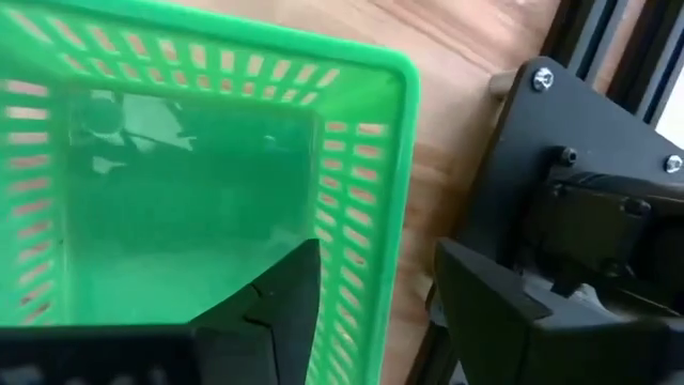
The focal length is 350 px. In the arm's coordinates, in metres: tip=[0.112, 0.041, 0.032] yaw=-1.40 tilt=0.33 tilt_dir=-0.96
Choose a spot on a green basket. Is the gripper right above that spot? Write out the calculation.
Green basket: pixel (207, 132)
Going straight down, the gripper lands at: (380, 250)
Error right in the picture ~ -0.053 m
Error up in the picture ~ 0.035 m
Picture right, in the arm's axes = (cos(yaw), sin(yaw)) = (cos(-1.40), sin(-1.40)) = (0.170, -0.985)
Picture up, in the arm's axes = (-sin(yaw), cos(yaw)) = (0.985, 0.170)
Move = error right * picture right + error up * picture up = -0.053 * (0.170, -0.985) + 0.035 * (0.985, 0.170) = (0.025, 0.058) m
New position = tip + move = (0.112, 0.041) + (0.025, 0.058) = (0.137, 0.099) m
Distance to move = sqrt(0.025**2 + 0.058**2) = 0.063 m
Lined up (within 0.02 m)? 0.063 >= 0.02, so no
